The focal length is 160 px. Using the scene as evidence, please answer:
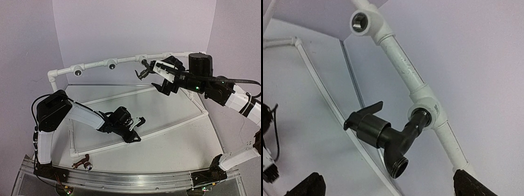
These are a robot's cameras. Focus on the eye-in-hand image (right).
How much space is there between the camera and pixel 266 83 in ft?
1.297

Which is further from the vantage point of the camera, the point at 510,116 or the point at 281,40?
the point at 281,40

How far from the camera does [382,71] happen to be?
72.9 centimetres

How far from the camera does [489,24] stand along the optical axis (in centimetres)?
48.2

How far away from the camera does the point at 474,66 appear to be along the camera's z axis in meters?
0.518

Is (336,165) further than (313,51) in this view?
No

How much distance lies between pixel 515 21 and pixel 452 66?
31.0cm

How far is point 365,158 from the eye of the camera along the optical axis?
1.937 ft

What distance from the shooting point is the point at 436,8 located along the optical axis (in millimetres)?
594

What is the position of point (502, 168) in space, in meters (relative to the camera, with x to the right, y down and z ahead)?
(0.385, 0.242, 0.443)

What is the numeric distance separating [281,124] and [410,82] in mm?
397

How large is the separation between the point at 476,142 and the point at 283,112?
641mm

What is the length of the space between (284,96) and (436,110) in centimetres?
46.1

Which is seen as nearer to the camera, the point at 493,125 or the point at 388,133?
the point at 388,133

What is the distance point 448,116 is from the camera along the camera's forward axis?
1.851 feet

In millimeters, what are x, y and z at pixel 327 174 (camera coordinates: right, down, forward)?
(-202, 234, 433)

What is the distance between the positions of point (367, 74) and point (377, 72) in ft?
0.207

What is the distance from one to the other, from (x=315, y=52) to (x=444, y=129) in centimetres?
64.0

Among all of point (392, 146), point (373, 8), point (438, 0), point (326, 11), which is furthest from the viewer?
point (326, 11)

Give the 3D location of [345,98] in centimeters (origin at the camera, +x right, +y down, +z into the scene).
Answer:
(-20.7, 0.0, 67.1)

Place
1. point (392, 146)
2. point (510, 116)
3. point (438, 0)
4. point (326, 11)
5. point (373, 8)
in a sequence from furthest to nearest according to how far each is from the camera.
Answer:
point (326, 11)
point (438, 0)
point (510, 116)
point (373, 8)
point (392, 146)

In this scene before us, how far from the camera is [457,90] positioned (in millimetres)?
552

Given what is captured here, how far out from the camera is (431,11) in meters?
0.607
